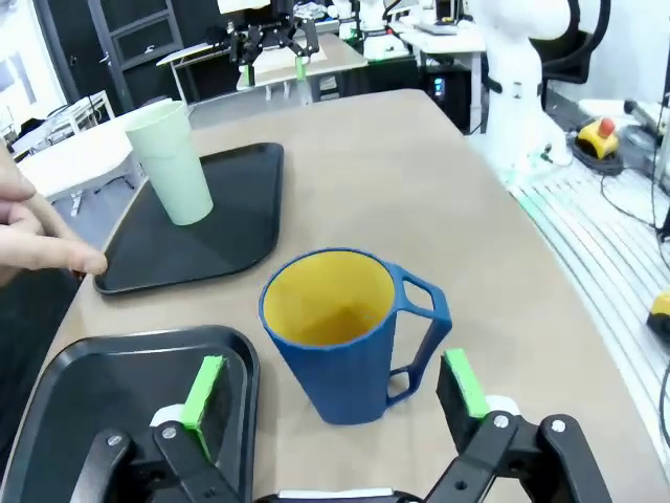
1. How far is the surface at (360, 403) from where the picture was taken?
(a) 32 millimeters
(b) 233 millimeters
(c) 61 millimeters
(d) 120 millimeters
(b) 233 millimeters
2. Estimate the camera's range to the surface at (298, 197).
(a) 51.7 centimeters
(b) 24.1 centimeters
(a) 51.7 centimeters
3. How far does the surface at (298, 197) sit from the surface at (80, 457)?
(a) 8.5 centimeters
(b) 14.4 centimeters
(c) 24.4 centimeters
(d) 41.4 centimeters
(d) 41.4 centimeters
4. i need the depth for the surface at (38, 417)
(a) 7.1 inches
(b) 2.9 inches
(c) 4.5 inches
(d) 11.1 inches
(d) 11.1 inches
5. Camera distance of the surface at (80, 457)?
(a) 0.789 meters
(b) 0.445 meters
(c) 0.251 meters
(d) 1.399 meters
(c) 0.251 meters
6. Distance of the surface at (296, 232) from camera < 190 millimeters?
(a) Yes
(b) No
(b) No
